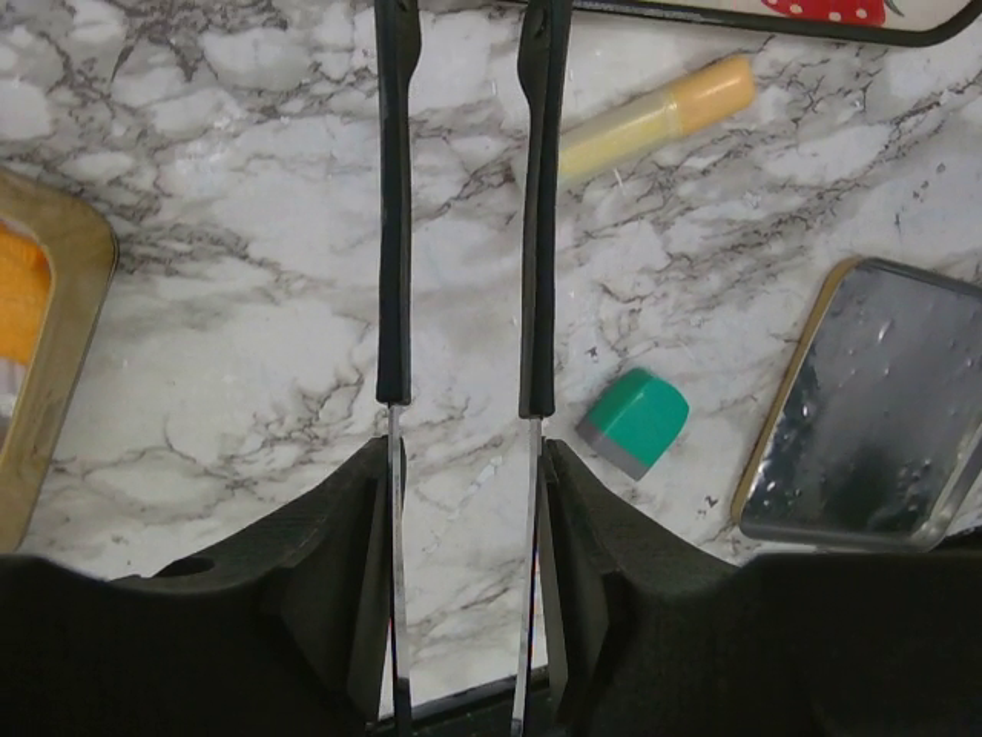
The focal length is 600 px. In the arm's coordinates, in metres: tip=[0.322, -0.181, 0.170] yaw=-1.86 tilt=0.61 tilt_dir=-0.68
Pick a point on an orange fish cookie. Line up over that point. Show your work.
Orange fish cookie: pixel (25, 280)
Where the gripper would land: (399, 320)
Gap right in the image ≈ -0.142 m
Gap up in the image ≈ 0.029 m
Image right, in the arm's axes = (cos(yaw), sin(yaw)) = (cos(-1.86), sin(-1.86)) = (-0.285, -0.958)
Image up, in the arm's axes = (-sin(yaw), cos(yaw)) = (0.958, -0.285)
Move = gap right * image right + gap up * image up = -0.142 * (-0.285, -0.958) + 0.029 * (0.958, -0.285) = (0.068, 0.128) m
Goal = tip + move = (0.322, -0.181) + (0.068, 0.128) = (0.390, -0.053) m
Distance to move = sqrt(0.068^2 + 0.128^2) = 0.145 m
Already lined up (within 0.02 m)? 0.145 >= 0.02, so no
